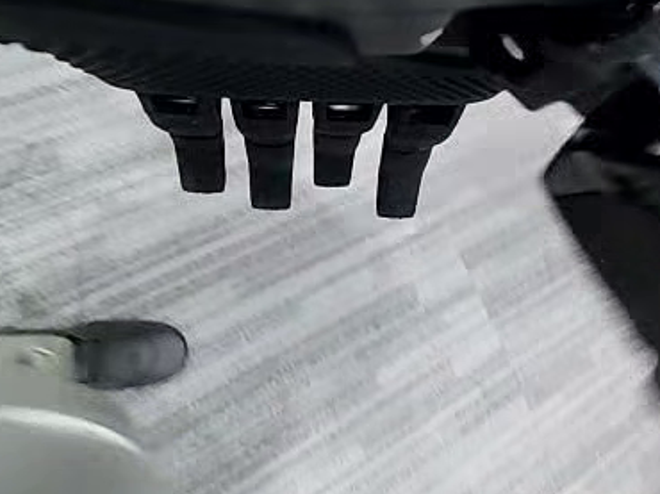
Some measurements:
Relative to the camera, pixel (277,423) sits at a depth of 64 cm.
In camera coordinates, pixel (395,25) has a depth of 6 cm.
Between pixel (20,97) and pixel (354,27), the one that comes first in depth is pixel (354,27).
From the viewpoint of this photo, pixel (425,337) is 70 cm away.
